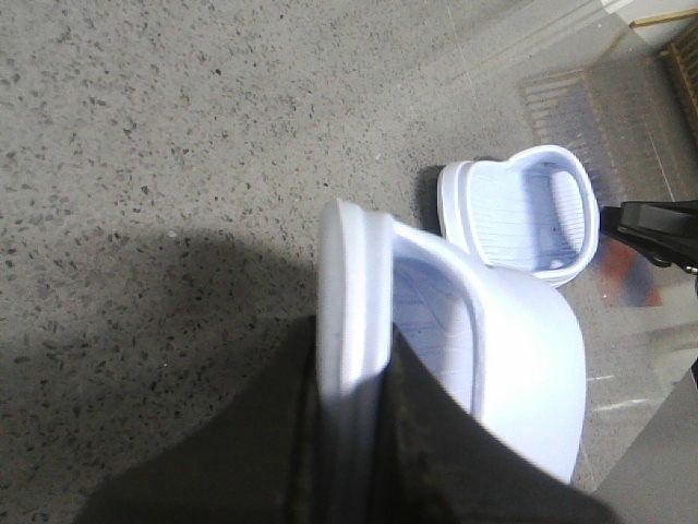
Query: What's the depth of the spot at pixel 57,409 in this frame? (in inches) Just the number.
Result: 6.0
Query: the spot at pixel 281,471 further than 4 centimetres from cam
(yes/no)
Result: yes
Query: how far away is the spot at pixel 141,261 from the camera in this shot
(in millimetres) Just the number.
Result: 185
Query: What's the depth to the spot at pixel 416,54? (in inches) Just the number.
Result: 15.2
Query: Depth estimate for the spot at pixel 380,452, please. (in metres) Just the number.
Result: 0.093
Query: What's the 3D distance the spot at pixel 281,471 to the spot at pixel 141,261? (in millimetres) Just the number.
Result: 140
